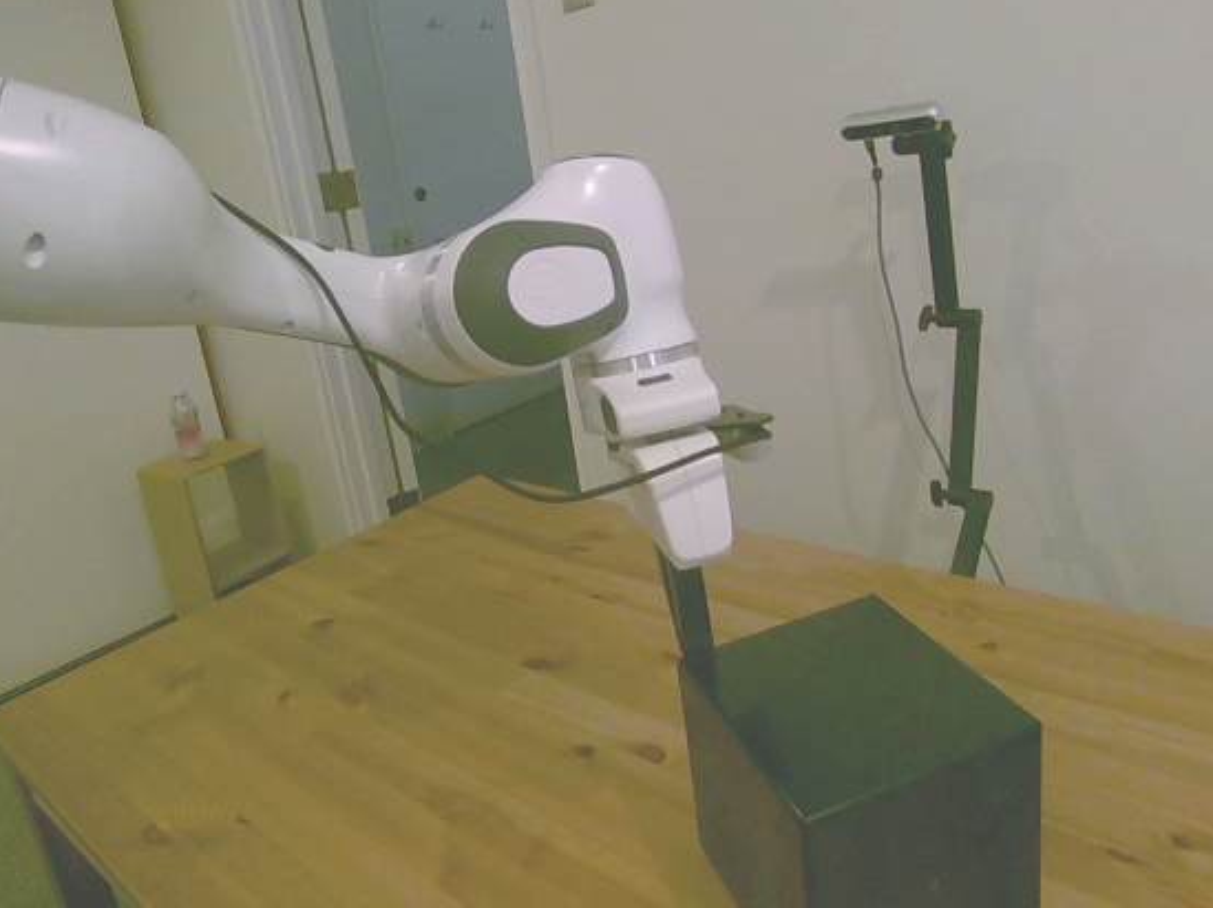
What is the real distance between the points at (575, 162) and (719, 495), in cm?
22.4
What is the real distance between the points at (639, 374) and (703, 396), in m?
0.05
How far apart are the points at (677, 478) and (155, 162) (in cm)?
30.8
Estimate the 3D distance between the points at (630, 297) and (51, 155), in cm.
30.5
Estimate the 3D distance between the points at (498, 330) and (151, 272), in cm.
17.2
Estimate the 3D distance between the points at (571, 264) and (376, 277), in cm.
14.9
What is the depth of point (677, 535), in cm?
49.5
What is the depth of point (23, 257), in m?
0.36
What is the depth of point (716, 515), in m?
0.50
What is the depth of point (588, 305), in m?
0.50
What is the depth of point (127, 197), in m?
0.38
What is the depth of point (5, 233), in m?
0.35
